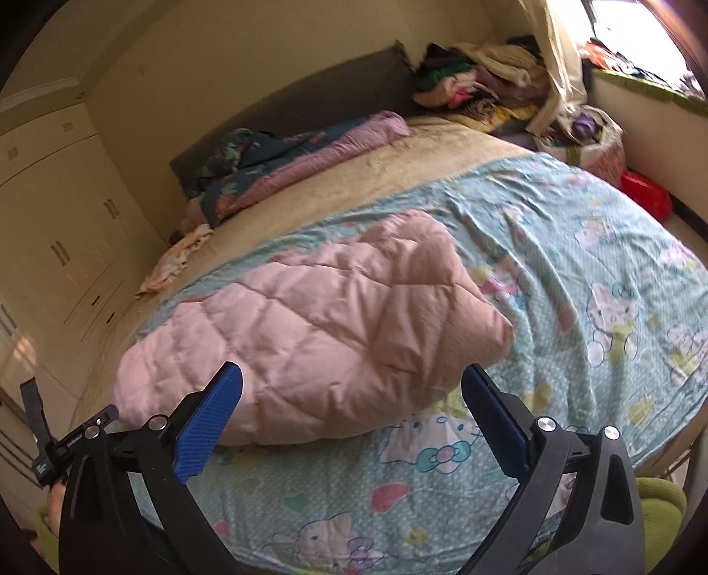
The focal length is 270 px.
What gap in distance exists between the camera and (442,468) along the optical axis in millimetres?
197

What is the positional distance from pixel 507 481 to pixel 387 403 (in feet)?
0.45

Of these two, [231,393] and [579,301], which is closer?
[231,393]

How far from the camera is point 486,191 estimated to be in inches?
20.02

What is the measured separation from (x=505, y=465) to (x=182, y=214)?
300.5 centimetres

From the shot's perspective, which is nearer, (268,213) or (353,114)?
(268,213)

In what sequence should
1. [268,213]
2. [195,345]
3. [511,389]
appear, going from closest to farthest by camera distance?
[511,389] < [195,345] < [268,213]

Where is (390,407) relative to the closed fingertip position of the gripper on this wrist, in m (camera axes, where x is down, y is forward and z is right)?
(0.050, 0.058, 0.027)

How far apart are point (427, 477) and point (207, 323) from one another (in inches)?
12.78

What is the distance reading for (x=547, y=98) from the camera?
101.2 centimetres

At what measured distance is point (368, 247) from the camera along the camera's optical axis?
32.9cm

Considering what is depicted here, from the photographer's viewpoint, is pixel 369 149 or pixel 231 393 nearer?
pixel 231 393

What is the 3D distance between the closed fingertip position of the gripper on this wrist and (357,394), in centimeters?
7.9

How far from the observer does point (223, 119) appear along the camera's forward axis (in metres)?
1.81

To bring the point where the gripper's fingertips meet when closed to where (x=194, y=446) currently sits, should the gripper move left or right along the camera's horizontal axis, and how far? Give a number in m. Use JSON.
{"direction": "left", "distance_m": 0.055}

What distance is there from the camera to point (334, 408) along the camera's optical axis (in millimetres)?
201

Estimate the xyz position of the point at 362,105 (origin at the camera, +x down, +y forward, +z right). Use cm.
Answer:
(-135.7, 165.9, 7.6)

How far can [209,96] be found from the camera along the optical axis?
65.15 inches

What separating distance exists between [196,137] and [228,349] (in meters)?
2.49

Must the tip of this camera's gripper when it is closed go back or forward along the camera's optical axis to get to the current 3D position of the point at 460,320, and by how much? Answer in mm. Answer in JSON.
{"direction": "forward", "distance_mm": 43}

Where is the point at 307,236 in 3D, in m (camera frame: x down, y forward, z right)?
(-0.135, 0.668, -0.113)

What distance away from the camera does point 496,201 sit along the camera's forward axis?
1.520 feet

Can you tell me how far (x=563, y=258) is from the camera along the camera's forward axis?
0.29m

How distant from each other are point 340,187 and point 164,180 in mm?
2288

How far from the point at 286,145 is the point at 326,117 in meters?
0.58

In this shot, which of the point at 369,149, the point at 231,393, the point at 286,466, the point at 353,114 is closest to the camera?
the point at 231,393

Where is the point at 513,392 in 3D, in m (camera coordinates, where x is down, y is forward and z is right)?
(0.099, 0.217, 0.156)
